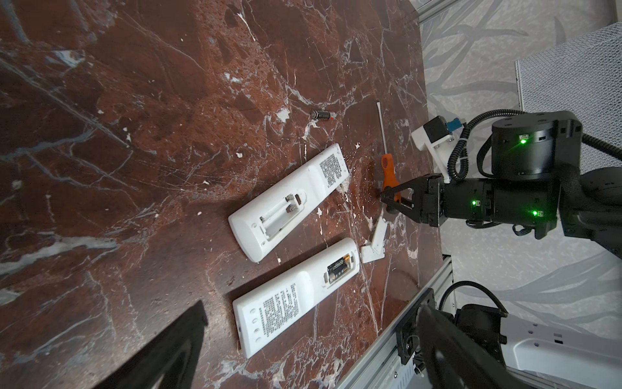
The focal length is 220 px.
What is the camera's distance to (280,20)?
0.878 feet

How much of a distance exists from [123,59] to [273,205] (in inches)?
6.17

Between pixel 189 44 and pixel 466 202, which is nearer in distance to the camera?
pixel 189 44

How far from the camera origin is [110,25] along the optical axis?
0.511 feet

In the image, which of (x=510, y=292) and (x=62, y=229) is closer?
(x=62, y=229)

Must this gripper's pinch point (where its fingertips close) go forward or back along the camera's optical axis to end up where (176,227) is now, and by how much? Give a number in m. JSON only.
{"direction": "forward", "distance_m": 0.082}

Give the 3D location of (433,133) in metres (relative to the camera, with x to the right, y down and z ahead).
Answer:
(0.181, -0.083, 0.319)

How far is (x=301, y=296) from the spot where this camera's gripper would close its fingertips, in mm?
155

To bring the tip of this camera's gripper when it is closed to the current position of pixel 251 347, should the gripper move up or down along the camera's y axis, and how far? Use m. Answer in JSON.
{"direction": "down", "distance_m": 0.079}

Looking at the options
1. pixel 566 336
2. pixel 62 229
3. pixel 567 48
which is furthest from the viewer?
pixel 567 48

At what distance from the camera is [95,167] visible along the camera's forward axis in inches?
5.72

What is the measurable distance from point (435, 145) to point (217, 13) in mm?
309

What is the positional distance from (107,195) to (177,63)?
113 millimetres

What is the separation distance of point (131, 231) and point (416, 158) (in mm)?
583

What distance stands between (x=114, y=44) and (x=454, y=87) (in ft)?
2.62

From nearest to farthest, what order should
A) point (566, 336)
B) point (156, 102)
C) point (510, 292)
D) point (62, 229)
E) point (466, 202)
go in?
point (62, 229), point (156, 102), point (466, 202), point (566, 336), point (510, 292)

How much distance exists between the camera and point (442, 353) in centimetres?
7.6

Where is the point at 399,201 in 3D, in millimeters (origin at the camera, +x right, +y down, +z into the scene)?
(158, 13, 386)

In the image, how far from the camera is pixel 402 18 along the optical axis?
0.56 meters

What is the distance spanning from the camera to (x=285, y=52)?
0.27 m

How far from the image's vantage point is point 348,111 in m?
0.36

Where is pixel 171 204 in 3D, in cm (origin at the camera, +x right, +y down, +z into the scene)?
(-11.1, 0.8, 17.5)

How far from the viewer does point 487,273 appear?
648 mm

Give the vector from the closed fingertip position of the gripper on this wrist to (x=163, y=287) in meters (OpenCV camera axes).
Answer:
(-0.111, 0.016, 0.072)

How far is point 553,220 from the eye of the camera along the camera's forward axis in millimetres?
254

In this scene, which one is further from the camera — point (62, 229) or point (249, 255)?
point (249, 255)

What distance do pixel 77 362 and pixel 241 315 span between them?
0.333ft
